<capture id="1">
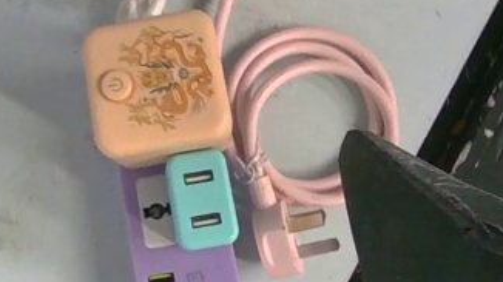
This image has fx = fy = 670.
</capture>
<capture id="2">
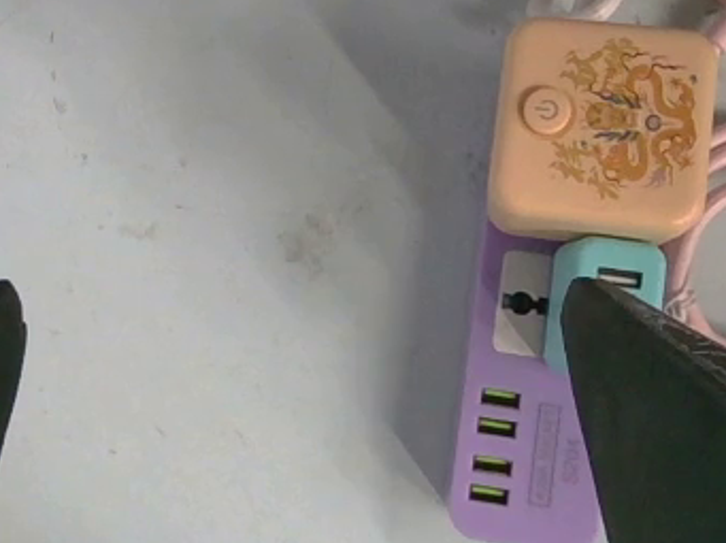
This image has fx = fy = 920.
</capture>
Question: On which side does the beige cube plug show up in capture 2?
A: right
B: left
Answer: A

